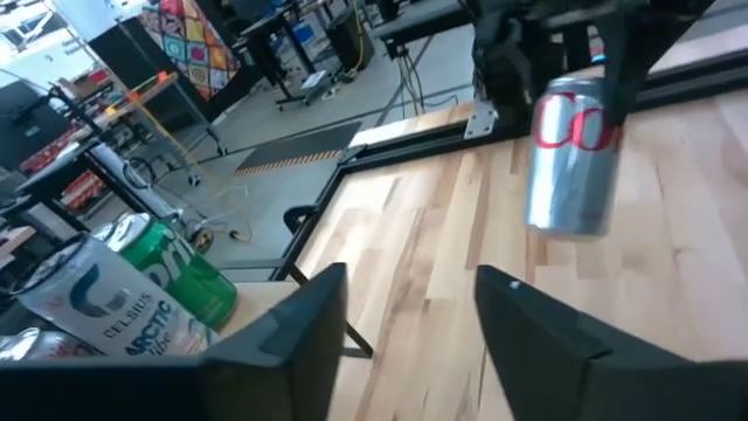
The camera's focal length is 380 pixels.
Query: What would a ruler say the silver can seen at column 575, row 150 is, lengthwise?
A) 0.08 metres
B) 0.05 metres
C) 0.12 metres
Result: C) 0.12 metres
